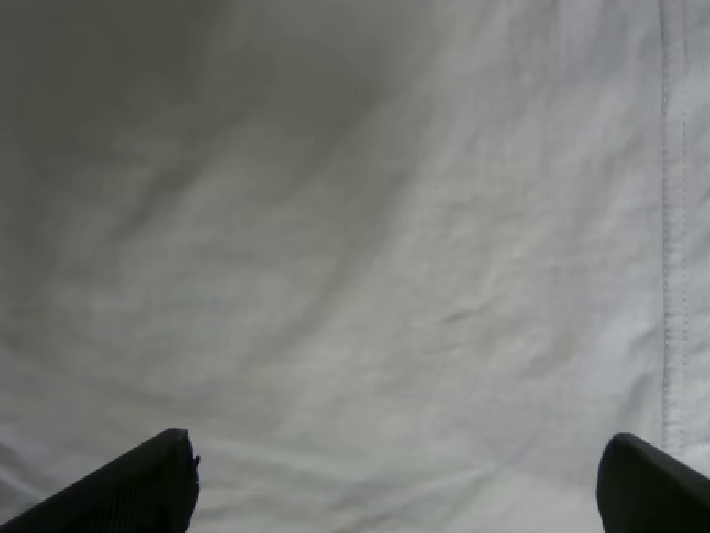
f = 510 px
Prompt: how far away is the surface at (58, 326) from the camera in this shot
Response: The camera is 29.3 cm from the surface at (58, 326).

Prompt: Estimate how far from the lens the surface at (454, 453) is.
Response: 21.8 cm or so.

Prompt: Is the surface at (91, 349) nearer than 20 cm to the camera or not? (yes/no)
Response: no

Prompt: Work out how far the surface at (497, 411) is from the camera's viewpoint.
Response: 20.6 cm or so.

Prompt: In this photo, does the surface at (143, 102) lie less than 38 cm from the point the shot was taken from? (yes/no)
Response: yes

Prompt: How far from the surface at (512, 453) is the surface at (454, 453)?
Response: It comes to 2.5 cm.

Prompt: How much distance separates the camera from the surface at (512, 453)?
Response: The depth is 20.8 cm.

Prompt: At what distance from the camera does the surface at (398, 466) appear?
Response: Somewhere near 23.1 cm.

